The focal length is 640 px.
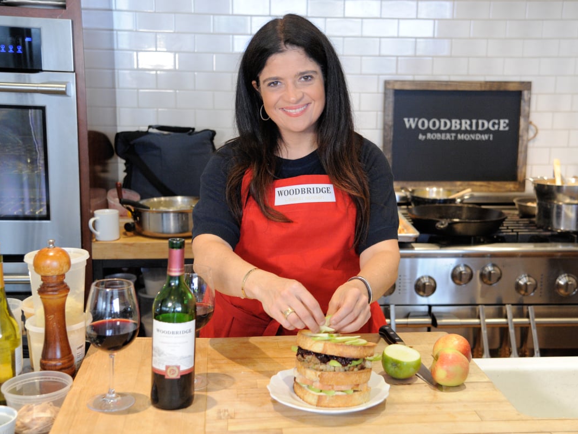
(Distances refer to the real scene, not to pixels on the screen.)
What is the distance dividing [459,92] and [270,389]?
2.54 meters

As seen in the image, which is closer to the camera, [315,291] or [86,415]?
[86,415]

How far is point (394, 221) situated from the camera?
1933 millimetres

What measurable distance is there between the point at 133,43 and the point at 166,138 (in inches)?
21.6

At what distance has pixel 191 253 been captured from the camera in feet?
8.99

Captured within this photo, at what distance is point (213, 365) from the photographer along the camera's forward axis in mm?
1492

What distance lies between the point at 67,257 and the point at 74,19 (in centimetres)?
160

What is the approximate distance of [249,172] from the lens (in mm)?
1974

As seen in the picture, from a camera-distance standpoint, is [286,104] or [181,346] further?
[286,104]

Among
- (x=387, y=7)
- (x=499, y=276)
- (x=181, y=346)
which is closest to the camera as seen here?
(x=181, y=346)

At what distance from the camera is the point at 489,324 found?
2751 millimetres

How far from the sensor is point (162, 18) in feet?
10.6

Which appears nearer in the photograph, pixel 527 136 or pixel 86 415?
pixel 86 415

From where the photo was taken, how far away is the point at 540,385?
5.12 feet

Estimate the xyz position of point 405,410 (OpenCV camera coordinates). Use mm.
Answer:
(238, 394, 1293)

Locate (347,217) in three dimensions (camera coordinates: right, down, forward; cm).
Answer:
(18, 0, 195)

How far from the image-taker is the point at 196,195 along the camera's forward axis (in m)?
3.21

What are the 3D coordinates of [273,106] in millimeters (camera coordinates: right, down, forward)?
(-47, -330, 1894)

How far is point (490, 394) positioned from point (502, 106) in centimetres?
241

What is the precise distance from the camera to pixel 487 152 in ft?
11.4

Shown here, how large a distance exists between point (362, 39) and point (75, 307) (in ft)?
7.68

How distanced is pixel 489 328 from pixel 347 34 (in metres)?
1.66

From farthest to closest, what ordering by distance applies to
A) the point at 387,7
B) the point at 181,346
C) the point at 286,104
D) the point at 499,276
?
the point at 387,7
the point at 499,276
the point at 286,104
the point at 181,346
